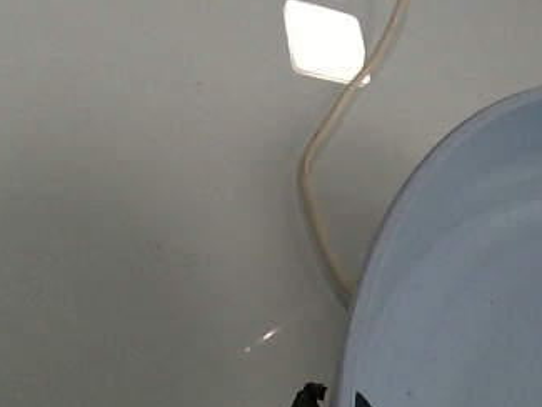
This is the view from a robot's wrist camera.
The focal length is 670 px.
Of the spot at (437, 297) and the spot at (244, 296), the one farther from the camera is the spot at (244, 296).
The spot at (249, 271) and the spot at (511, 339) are 0.279 metres apart.
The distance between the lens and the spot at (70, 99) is 0.415 metres.
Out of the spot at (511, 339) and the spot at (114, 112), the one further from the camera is the spot at (114, 112).
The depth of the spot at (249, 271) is 0.409 metres.
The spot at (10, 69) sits 0.407 metres from the camera.
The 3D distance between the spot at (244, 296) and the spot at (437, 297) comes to 0.274 metres.
